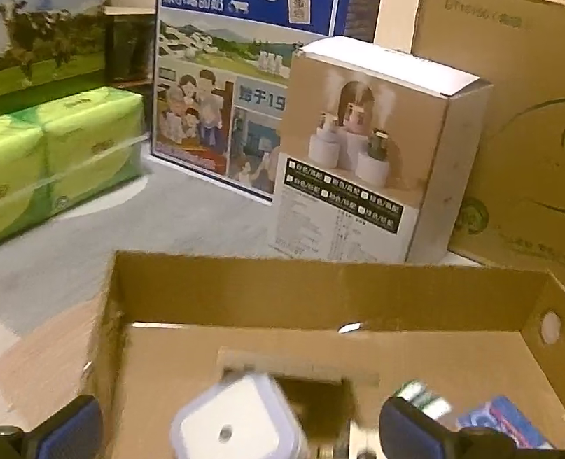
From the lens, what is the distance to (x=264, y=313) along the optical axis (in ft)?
1.200

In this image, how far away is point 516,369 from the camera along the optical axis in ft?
1.221

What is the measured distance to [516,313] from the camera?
0.399 m

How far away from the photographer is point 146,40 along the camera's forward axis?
56.8cm

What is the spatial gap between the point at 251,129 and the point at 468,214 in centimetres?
23.6

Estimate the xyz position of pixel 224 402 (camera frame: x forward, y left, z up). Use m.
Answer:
(0.256, 0.029, -0.089)

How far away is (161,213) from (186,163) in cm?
10.9

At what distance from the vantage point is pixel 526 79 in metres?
0.419

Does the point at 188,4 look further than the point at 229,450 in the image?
Yes

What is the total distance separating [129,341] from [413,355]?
206 mm

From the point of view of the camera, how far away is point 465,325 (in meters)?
0.399

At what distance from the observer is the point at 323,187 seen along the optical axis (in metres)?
0.421

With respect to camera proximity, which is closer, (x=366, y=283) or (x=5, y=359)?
(x=5, y=359)

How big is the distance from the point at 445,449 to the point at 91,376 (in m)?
0.185

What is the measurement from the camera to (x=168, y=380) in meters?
0.317

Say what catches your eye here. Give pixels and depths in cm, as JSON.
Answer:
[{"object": "blue milk carton", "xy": [248, 65], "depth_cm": 50.4}]

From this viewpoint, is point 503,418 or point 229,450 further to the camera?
point 503,418

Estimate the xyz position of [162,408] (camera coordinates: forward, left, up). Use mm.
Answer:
(297, 72, -108)
